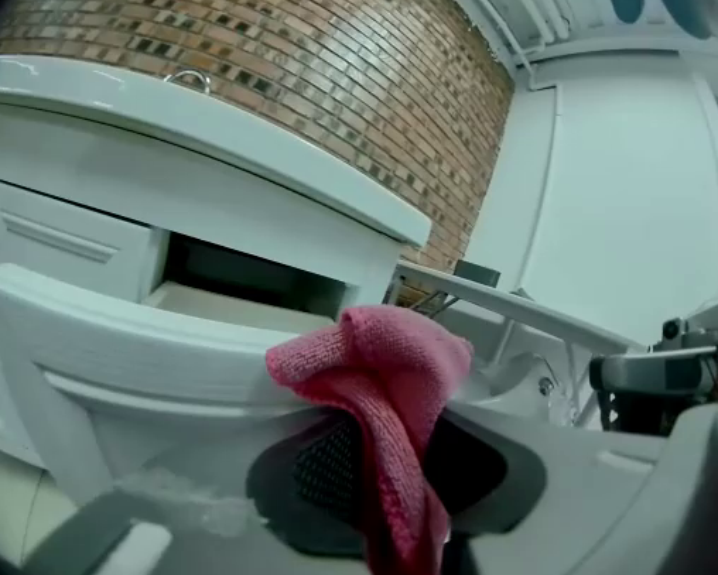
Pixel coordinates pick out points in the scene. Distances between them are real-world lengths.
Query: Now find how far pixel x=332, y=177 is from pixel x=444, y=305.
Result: About 0.872 m
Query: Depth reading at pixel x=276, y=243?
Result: About 0.256 m
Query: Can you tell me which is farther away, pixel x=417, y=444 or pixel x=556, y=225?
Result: Pixel x=556, y=225
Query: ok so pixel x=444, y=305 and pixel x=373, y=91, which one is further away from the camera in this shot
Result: Pixel x=444, y=305
